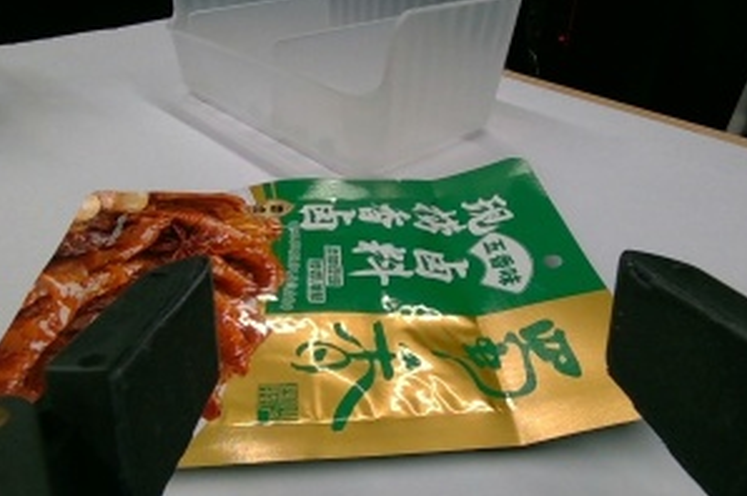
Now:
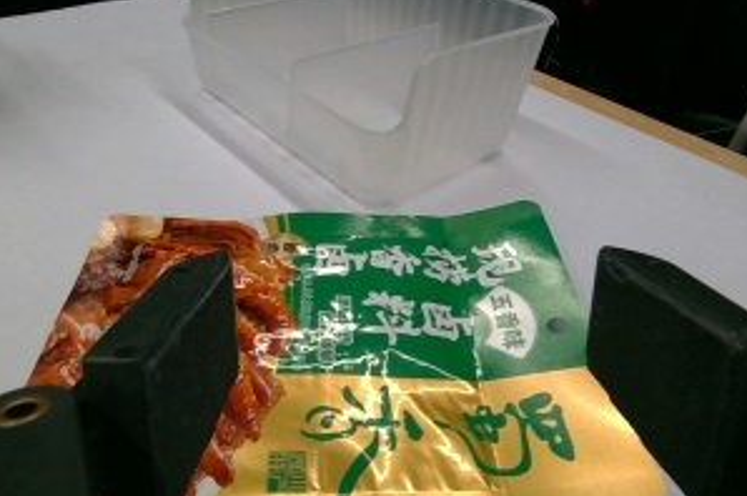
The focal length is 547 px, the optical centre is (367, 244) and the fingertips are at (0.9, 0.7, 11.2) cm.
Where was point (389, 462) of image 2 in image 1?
[386, 390]
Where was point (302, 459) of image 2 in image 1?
[293, 390]
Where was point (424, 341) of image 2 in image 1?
[418, 283]
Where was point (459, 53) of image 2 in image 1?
[436, 14]
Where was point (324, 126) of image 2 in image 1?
[307, 100]
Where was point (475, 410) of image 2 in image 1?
[474, 341]
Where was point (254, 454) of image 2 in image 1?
[243, 388]
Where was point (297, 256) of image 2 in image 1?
[284, 215]
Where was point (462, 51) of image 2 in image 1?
[438, 12]
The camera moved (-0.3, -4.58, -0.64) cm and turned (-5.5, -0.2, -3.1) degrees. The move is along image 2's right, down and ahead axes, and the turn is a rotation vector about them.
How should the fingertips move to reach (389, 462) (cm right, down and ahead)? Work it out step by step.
Match in image 1: (386, 390)
Lens distortion: small
Corrected for the turn = (386, 390) rotated by (5.5, 0.2, 3.1) degrees = (381, 336)
Parallax in y = 336 - 462 = -126 px
Pixels from centre = 336 - 244 = 92 px
Depth = (focal length * move down - pixels from centre * move ahead) / parallax = (547 * (-4.58) - 92 * (-0.64)) / (-126) = (-2505.26 - (-58.88)) / (-126) = -2446.38 / (-126) = 19.4 cm
Right of the camera = (x - centre x) * depth / focal length = (389 - 367) * 19.4 / 547 = 0.8 cm
Down from the camera = (y - centre y) * depth / focal length = (462 - 244) * 19.4 / 547 = 7.7 cm
From the fingertips = (right, down, depth) - fingertips = (0.8, 7.7, 19.4) - (0.9, 0.7, 11.2) = (-0.1, 7.0, 8.2) cm
Between the fingers? no
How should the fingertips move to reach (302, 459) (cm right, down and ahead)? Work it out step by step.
Match in image 1: (293, 390)
Lens distortion: small
Corrected for the turn = (293, 390) rotated by (5.5, 0.2, 3.1) degrees = (290, 331)
Parallax in y = 331 - 459 = -128 px
Pixels from centre = 331 - 244 = 87 px
Depth = (focal length * move down - pixels from centre * move ahead) / parallax = (547 * (-4.58) - 87 * (-0.64)) / (-128) = (-2505.26 - (-55.68)) / (-128) = -2449.58 / (-128) = 19.1 cm
Right of the camera = (x - centre x) * depth / focal length = (302 - 367) * 19.1 / 547 = -2.3 cm
Down from the camera = (y - centre y) * depth / focal length = (459 - 244) * 19.1 / 547 = 7.5 cm
From the fingertips = (right, down, depth) - fingertips = (-2.3, 7.5, 19.1) - (0.9, 0.7, 11.2) = (-3.2, 6.8, 7.9) cm
Between the fingers? no
